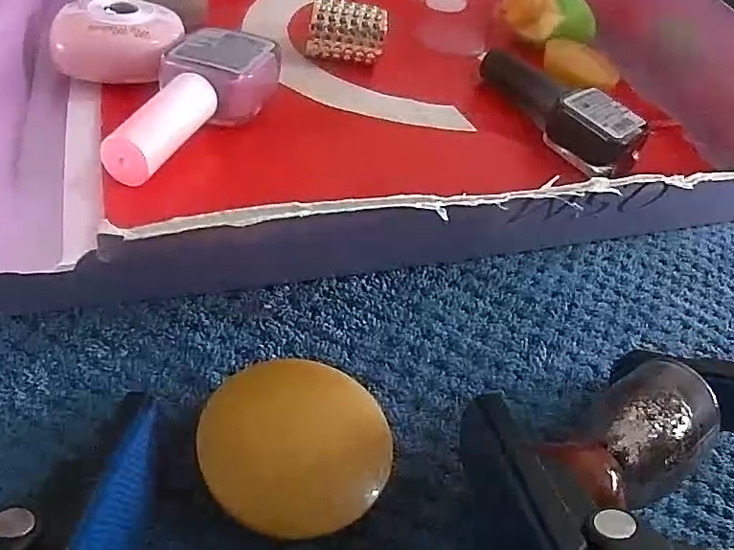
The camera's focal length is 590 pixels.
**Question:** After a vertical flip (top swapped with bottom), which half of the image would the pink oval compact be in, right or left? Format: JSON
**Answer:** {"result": "left"}

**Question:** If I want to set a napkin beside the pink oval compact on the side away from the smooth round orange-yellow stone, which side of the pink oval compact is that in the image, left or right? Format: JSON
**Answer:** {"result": "left"}

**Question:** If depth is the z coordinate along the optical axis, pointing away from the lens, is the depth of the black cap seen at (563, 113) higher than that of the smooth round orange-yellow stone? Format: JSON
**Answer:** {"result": "yes"}

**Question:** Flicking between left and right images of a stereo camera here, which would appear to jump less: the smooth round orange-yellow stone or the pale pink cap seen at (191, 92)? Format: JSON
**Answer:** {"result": "the pale pink cap"}

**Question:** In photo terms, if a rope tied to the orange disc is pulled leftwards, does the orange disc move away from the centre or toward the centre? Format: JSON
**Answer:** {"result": "toward the centre"}

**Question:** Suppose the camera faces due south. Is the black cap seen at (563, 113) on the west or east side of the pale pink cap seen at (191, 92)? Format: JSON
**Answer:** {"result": "west"}

